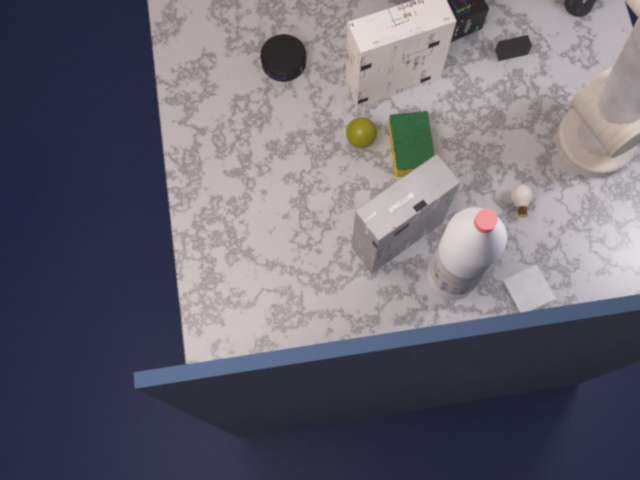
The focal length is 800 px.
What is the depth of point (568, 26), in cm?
152.0
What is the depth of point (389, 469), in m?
2.109
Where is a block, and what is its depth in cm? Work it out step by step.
Location: (513, 47)
Edge pixels: (495, 51), (530, 44)
Size in the image = sqrt((530 - 495)^2 + (51 - 44)^2) = 36 px
Actual size: about 6.5 cm
Distance = focal length * actual size / size in the image = 800 * 6.5 / 36 = 144.4 cm
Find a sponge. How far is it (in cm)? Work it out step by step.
Location: (410, 141)
Edge pixels: (391, 146), (431, 140)
Size in the image = sqrt((431 - 391)^2 + (146 - 140)^2) = 40 px
Actual size: about 7.1 cm
Distance = focal length * actual size / size in the image = 800 * 7.1 / 40 = 142.0 cm
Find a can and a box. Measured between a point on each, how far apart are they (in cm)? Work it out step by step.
Can: at (283, 57), depth: about 146.8 cm
Box: at (397, 49), depth: about 132.0 cm
Gap across the image: about 19.7 cm
Depth gap = 146.8 - 132.0 = 14.8 cm
Distance = sqrt(gap across the image^2 + depth gap^2) = sqrt(19.7^2 + 14.8^2) = 24.6 cm
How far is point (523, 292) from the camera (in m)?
1.367
